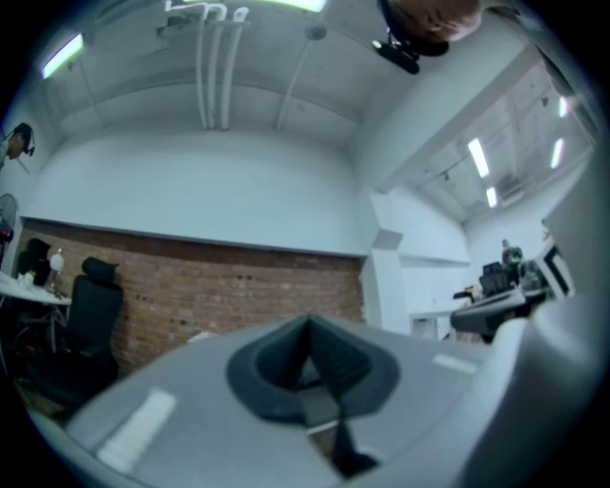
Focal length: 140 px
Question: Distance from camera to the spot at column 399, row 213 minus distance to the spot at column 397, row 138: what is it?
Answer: 0.75 m.

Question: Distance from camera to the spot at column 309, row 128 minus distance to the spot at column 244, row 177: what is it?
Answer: 0.52 m.

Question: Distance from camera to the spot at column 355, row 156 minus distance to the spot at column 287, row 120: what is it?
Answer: 0.24 m.

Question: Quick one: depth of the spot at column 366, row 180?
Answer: 1.58 m.

